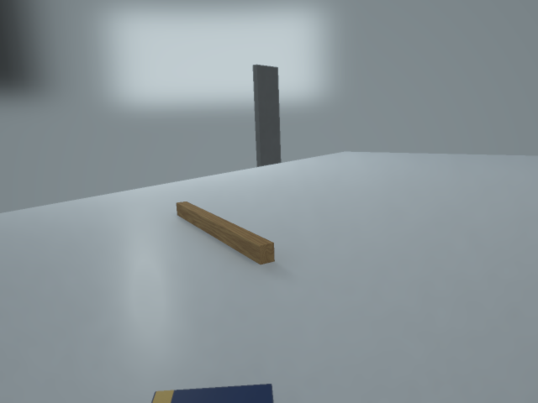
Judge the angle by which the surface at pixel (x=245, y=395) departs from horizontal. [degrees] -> 0
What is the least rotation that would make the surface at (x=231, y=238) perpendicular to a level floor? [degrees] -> 0
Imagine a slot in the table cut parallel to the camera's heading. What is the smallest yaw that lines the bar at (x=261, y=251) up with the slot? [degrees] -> 30
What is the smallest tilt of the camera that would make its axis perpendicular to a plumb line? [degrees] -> 12
